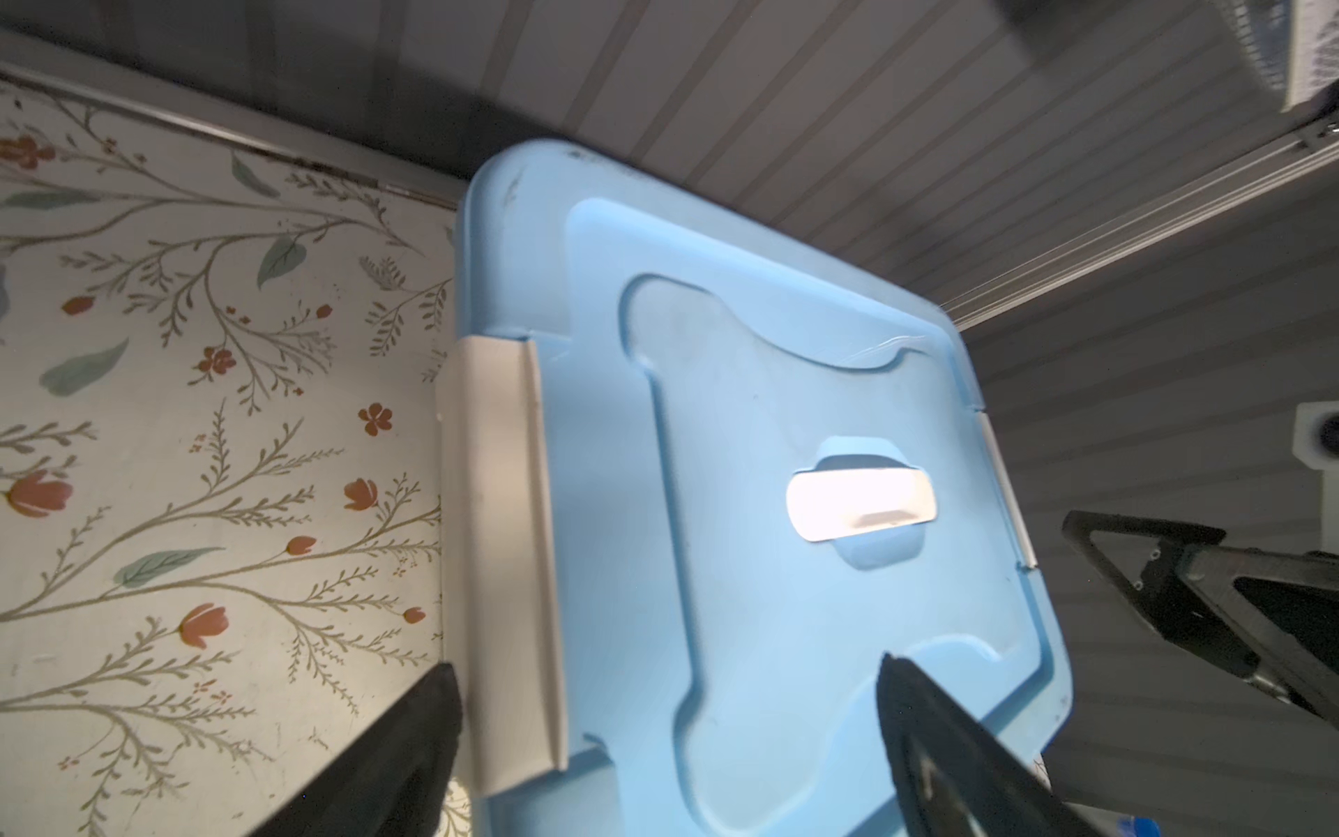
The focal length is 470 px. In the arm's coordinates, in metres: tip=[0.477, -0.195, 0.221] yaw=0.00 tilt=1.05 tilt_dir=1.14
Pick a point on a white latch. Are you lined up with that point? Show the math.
White latch: pixel (499, 543)
Spot straight below the gripper: (600, 685)
Gap right in the image ~ -0.030 m
Gap up in the image ~ 0.028 m
Image right, in the arm's axes = (cos(yaw), sin(yaw)) = (cos(0.00), sin(0.00)) = (1.000, 0.000)
Image up, in the arm's axes = (-sin(yaw), cos(yaw)) = (0.000, 1.000)
Move = gap right * image right + gap up * image up = -0.030 * (1.000, 0.000) + 0.028 * (0.000, 1.000) = (-0.030, 0.028) m
Goal = tip + move = (0.477, -0.195) + (-0.030, 0.028) = (0.447, -0.167) m
Distance to move = sqrt((-0.030)**2 + 0.028**2) = 0.041 m
Lined up (within 0.02 m)? 0.041 >= 0.02, so no
